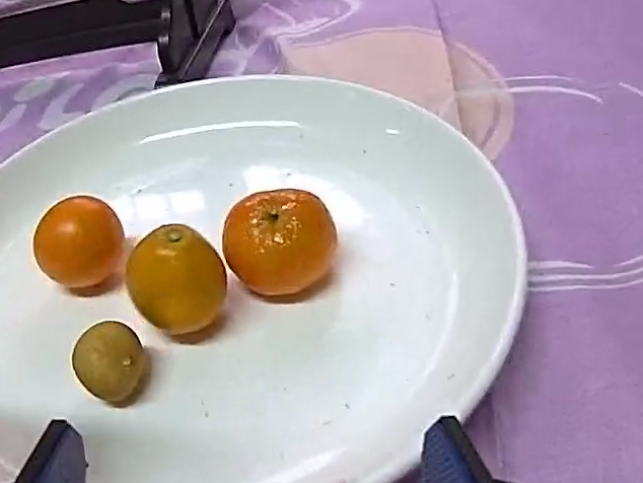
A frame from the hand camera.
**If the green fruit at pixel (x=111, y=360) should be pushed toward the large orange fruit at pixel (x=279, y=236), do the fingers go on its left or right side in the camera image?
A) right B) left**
B

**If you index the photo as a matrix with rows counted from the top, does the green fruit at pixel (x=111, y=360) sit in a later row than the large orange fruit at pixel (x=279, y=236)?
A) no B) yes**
B

